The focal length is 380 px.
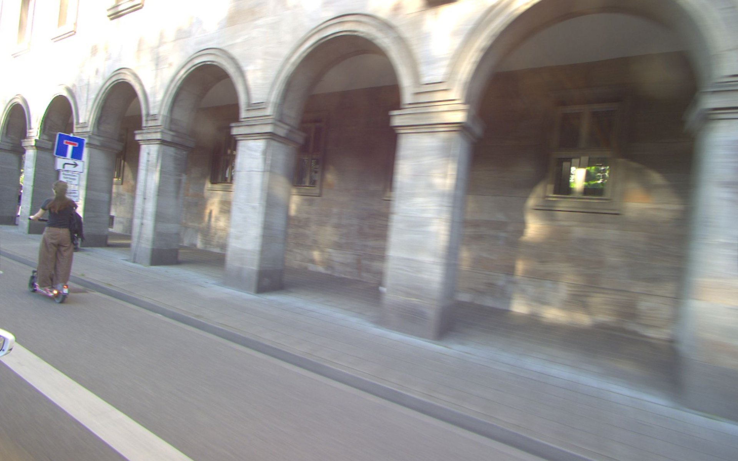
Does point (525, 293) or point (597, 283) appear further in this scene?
point (525, 293)

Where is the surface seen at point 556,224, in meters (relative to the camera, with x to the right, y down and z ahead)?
(3.78, -0.33, 7.72)

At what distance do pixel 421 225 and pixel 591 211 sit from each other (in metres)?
4.05

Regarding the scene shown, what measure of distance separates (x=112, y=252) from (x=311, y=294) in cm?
682

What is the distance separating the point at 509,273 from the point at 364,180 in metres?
4.32

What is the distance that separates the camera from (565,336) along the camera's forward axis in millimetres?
6333

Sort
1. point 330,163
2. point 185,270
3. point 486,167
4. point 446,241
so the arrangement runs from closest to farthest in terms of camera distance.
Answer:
point 446,241 → point 486,167 → point 185,270 → point 330,163

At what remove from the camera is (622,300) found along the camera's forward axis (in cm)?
708

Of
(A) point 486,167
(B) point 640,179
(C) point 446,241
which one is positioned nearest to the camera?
(C) point 446,241

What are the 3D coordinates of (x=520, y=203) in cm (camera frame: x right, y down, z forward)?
(320, -77, 811)

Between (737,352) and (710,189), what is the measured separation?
5.23ft

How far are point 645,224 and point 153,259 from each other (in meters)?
10.5

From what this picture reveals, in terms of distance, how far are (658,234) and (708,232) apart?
3459 mm

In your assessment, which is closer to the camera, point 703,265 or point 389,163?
point 703,265

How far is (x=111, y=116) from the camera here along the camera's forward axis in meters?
11.1

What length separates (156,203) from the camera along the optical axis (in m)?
9.05

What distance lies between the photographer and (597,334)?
6.82m

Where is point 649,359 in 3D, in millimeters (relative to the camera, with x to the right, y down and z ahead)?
(4092, 1668, 5558)

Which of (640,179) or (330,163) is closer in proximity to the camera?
(640,179)

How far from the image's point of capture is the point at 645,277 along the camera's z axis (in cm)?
693

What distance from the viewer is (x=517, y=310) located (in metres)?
8.01

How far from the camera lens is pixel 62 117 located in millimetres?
13055

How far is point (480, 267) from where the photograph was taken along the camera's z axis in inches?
334
